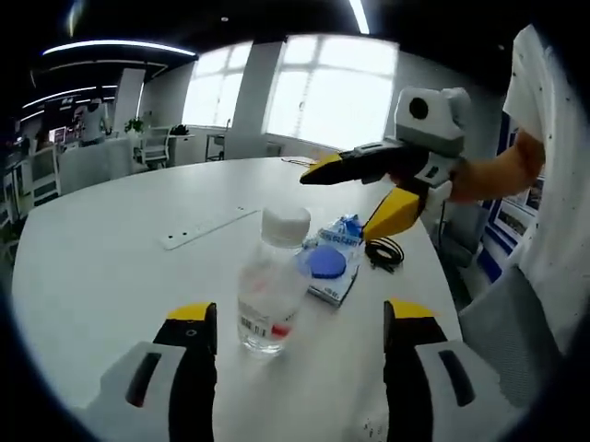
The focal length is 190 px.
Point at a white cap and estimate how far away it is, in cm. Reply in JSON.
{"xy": [286, 225], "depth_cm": 11.7}
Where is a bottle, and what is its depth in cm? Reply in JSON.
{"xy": [275, 276], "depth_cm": 12.7}
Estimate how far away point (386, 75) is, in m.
1.79
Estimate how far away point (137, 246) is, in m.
0.27
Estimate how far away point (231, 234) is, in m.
0.40
